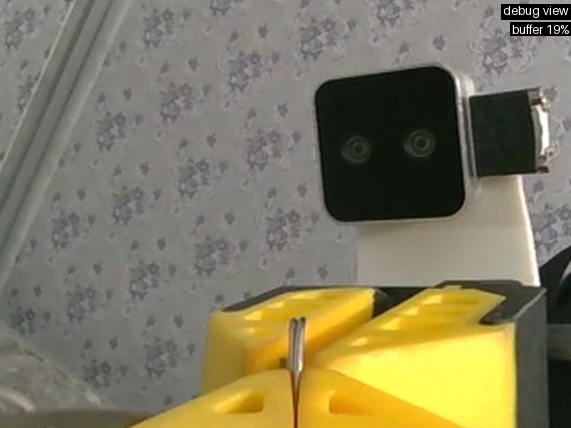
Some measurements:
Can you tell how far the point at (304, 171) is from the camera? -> 72.2 centimeters
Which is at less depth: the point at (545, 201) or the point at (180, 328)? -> the point at (545, 201)
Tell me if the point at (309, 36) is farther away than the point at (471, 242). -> yep
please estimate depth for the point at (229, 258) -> 75.2 centimeters
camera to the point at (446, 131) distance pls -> 18.4 centimeters
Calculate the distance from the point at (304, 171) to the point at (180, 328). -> 22.3 centimeters
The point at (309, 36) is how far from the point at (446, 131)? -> 55.4 centimeters
